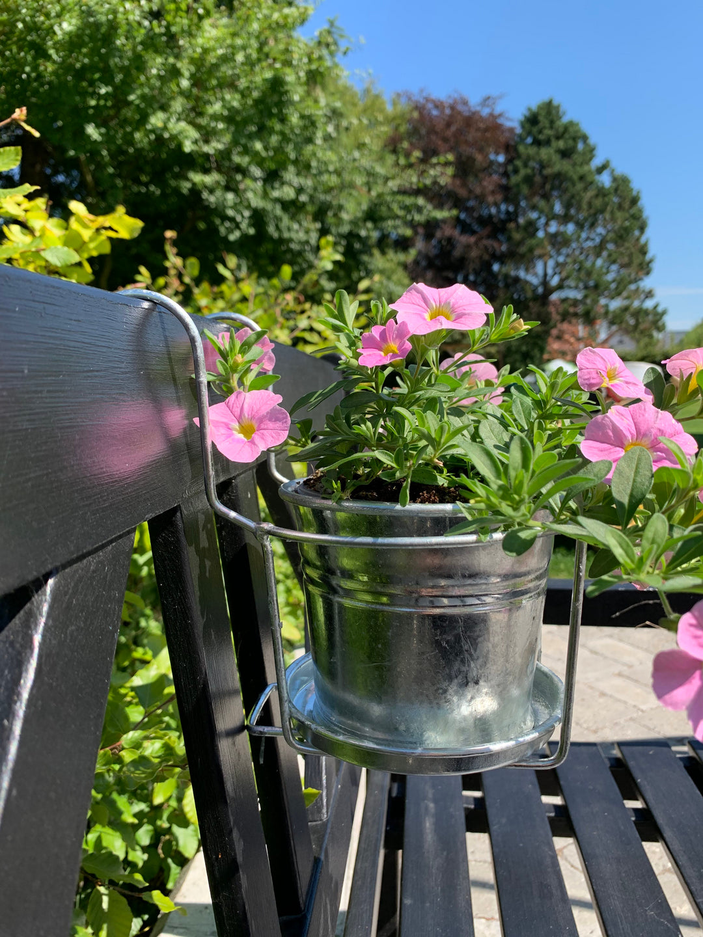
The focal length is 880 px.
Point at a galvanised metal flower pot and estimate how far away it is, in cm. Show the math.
Location: (419, 626)
Endpoints: (280, 489), (528, 731)
Apparent size = √((528 − 280)² + (731 − 489)²) = 347 px
True size ≈ 16.4 cm
Depth = focal length × true size / apparent size = 880 × 16.4 / 347 = 41.6 cm
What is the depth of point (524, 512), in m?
0.361
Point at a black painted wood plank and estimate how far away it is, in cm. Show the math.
Location: (254, 679)
Endpoints: (232, 485), (295, 911)
Apparent size = √((295 − 232)² + (911 − 485)²) = 431 px
True size ≈ 27.3 cm
Depth = focal length × true size / apparent size = 880 × 27.3 / 431 = 55.7 cm
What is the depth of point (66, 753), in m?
0.307
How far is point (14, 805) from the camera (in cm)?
28.2
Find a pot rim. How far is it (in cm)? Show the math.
Location: (379, 508)
Endpoints: (278, 491), (552, 536)
Apparent size = √((552 − 278)² + (536 − 491)²) = 278 px
True size ≈ 12.6 cm
Depth = focal length × true size / apparent size = 880 × 12.6 / 278 = 39.9 cm
